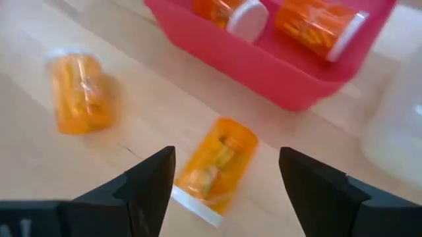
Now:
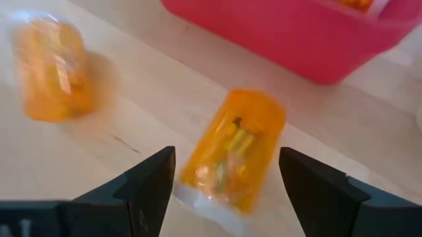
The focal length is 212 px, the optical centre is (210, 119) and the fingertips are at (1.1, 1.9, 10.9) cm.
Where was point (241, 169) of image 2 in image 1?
[224, 177]
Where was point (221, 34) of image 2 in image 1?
[215, 67]
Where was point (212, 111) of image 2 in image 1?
[204, 129]
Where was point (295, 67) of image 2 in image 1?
[270, 97]
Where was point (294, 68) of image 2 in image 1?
[270, 98]
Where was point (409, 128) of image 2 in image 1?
[354, 147]
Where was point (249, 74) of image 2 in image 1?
[235, 100]
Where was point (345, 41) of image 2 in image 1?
[300, 88]
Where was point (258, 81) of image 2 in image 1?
[242, 106]
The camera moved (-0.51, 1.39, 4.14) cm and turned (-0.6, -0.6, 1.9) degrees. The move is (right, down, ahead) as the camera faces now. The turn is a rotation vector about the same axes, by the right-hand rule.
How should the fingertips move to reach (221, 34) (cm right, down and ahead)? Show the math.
Match in image 1: (215, 67)
Lens distortion: small
With the camera's turn undone = (215, 67) rotated by (0.6, 0.6, -1.9) degrees = (215, 64)
Parallax in y = 64 - 34 = 30 px
Pixels from centre = 64 - 119 = -55 px
Depth = (focal length * move down - pixels from centre * move ahead) / parallax = (212 * 1.39 - (-55) * 4.14) / 30 = (294.68 - (-227.7)) / 30 = 522.38 / 30 = 17.4 cm
Right of the camera = (x - centre x) * depth / focal length = (221 - 210) * 17.4 / 212 = 0.9 cm
Down from the camera = (y - centre y) * depth / focal length = (34 - 119) * 17.4 / 212 = -7.0 cm
From the fingertips = (right, down, depth) - fingertips = (0.9, -7.0, 17.4) - (1.1, 1.9, 10.9) = (-0.2, -8.9, 6.5) cm
If I closed now, would that point be between the fingertips? no
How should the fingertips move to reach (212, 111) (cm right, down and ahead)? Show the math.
Match in image 1: (204, 129)
Lens distortion: small
With the camera's turn undone = (204, 129) rotated by (0.6, 0.6, -1.9) degrees = (207, 127)
Parallax in y = 127 - 111 = 16 px
Pixels from centre = 127 - 119 = 8 px
Depth = (focal length * move down - pixels from centre * move ahead) / parallax = (212 * 1.39 - 8 * 4.14) / 16 = (294.68 - 33.12) / 16 = 261.56 / 16 = 16.3 cm
Right of the camera = (x - centre x) * depth / focal length = (212 - 210) * 16.3 / 212 = 0.2 cm
Down from the camera = (y - centre y) * depth / focal length = (111 - 119) * 16.3 / 212 = -0.6 cm
From the fingertips = (right, down, depth) - fingertips = (0.2, -0.6, 16.3) - (1.1, 1.9, 10.9) = (-0.9, -2.5, 5.4) cm
If I closed now, would that point be between the fingertips? no
